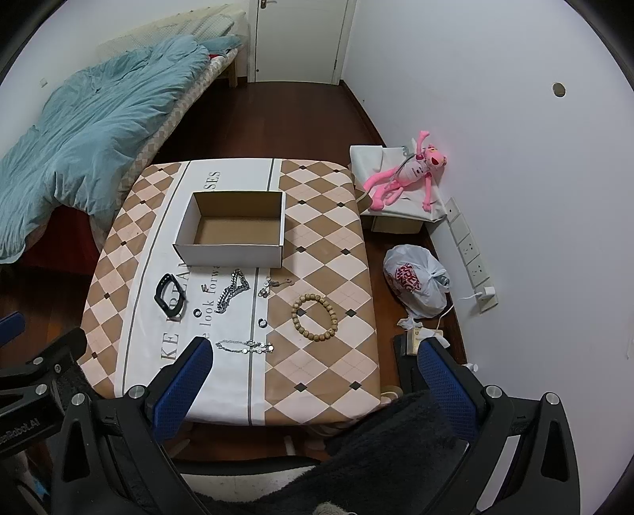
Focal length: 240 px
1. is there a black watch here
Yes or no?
yes
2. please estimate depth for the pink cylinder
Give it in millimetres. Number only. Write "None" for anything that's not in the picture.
None
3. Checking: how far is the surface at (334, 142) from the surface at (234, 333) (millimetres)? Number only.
1418
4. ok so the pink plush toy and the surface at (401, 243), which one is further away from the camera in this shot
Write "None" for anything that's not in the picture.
surface at (401, 243)
